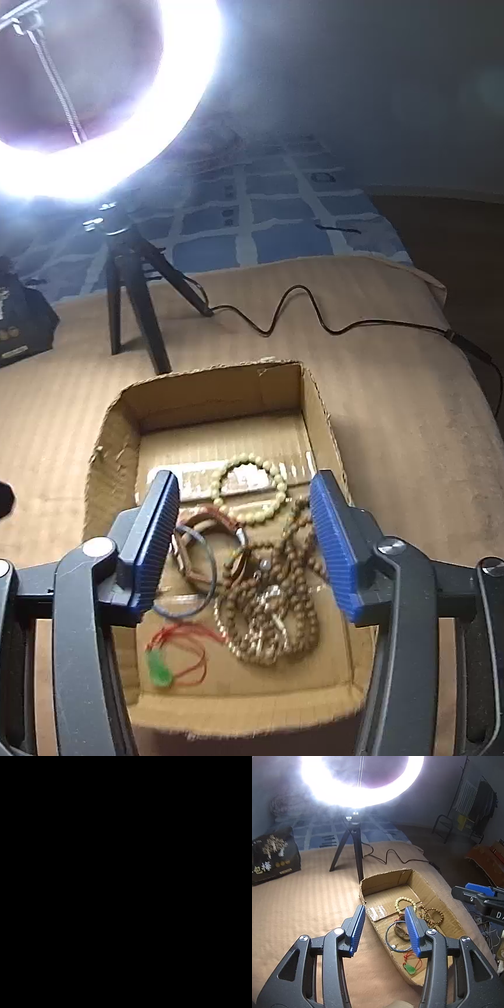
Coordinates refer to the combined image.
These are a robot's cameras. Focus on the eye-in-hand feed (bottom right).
Q1. Please tell me whether the tan blanket at (287, 903) or the green pendant at (410, 968) is farther from the camera.
A1. the tan blanket

Q2. how far away is the cardboard box at (430, 892) from the camera in this shot
A2. about 11.6 in

Q3. How far away does pixel (360, 809) sit from the point where this was shot?
A3. about 10.0 in

Q4. Find the depth of pixel (464, 814).
A4. about 53.2 in

